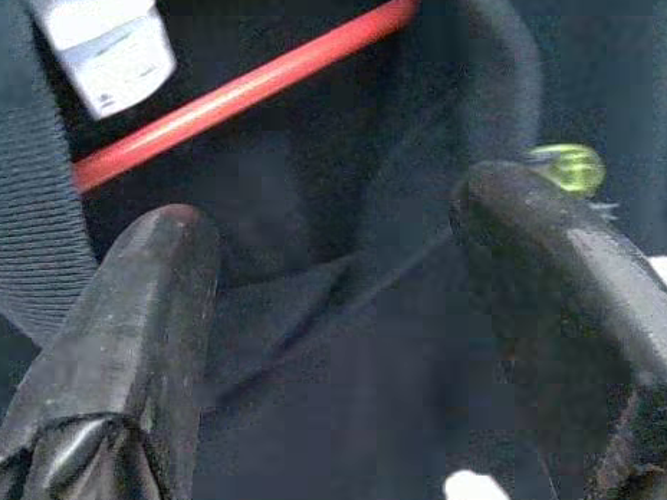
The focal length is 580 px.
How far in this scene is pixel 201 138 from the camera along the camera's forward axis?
0.14m

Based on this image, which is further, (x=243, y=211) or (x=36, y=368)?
(x=243, y=211)

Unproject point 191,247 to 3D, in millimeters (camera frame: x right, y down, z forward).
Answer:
(-20, 0, 81)

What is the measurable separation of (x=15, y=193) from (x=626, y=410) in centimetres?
9.5

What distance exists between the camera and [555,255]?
0.236 feet

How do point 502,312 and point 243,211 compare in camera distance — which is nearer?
point 502,312

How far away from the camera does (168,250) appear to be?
75 mm

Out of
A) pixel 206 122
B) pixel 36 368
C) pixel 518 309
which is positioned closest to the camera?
pixel 36 368

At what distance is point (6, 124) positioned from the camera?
9.2 centimetres

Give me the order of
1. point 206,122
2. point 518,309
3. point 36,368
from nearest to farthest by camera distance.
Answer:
point 36,368 → point 518,309 → point 206,122

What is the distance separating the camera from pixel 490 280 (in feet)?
0.29

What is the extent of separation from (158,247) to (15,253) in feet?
0.14

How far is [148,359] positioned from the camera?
0.06m

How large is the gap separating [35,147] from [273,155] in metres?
0.07

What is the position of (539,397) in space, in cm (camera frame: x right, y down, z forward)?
(2.6, 1.9, 7.6)

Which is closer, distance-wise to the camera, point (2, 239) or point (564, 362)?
point (564, 362)

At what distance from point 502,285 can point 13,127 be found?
0.268 ft

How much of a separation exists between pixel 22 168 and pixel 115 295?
0.143ft

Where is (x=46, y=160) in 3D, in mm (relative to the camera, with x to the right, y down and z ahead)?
(-49, -15, 95)

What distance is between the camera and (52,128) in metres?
0.09

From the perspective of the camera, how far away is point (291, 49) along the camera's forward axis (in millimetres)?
150

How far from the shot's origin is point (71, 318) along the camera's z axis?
0.07 meters
